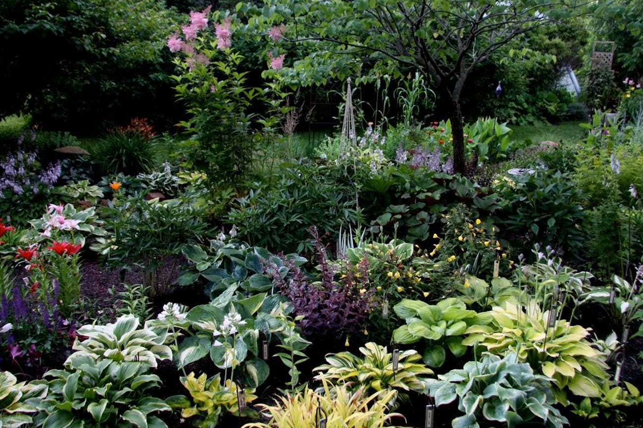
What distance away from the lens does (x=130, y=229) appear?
10.8 feet

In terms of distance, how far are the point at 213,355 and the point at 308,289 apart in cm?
67

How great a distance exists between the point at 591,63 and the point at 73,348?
572 inches

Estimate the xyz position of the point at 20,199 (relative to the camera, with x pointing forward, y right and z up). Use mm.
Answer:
(5034, -2941, 140)

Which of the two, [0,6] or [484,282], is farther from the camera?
[0,6]

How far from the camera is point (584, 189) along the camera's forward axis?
4.71 metres

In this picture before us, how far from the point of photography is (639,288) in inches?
111

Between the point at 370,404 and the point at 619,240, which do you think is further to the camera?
the point at 619,240

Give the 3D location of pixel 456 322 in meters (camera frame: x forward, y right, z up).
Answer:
(2.74, 0.73, -0.58)

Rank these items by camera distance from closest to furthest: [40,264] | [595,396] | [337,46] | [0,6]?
[595,396] < [40,264] < [337,46] < [0,6]

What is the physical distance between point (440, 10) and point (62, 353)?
11.1 ft

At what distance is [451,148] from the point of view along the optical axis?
6.95 meters

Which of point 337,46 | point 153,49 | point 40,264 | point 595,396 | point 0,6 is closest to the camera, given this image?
point 595,396

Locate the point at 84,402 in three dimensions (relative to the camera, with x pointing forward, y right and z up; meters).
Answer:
(2.11, -0.97, -0.78)

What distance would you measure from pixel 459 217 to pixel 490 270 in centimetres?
42

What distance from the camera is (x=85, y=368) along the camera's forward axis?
224cm

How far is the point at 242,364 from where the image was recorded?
8.54ft

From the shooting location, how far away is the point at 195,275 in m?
3.41

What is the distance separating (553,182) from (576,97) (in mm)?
12580

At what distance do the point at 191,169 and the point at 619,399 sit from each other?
4041 mm

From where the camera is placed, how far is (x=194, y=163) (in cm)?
488

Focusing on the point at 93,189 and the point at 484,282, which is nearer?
the point at 484,282

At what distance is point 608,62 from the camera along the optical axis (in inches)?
517
